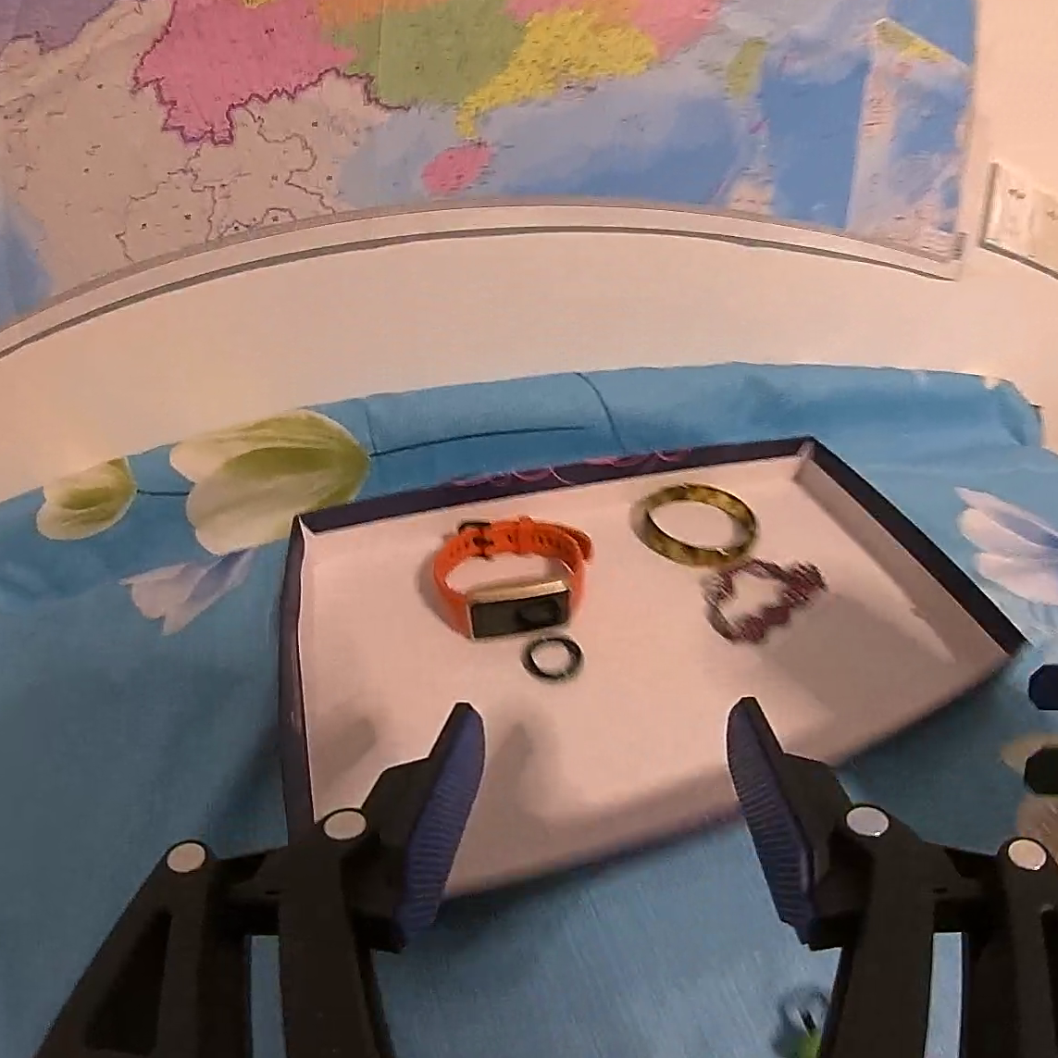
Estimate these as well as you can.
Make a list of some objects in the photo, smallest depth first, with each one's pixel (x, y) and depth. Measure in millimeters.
1. white tray: [628, 752], 195 mm
2. orange smart watch: [516, 607], 222 mm
3. dark red beaded bracelet: [800, 582], 266 mm
4. yellow patterned bangle: [661, 542], 277 mm

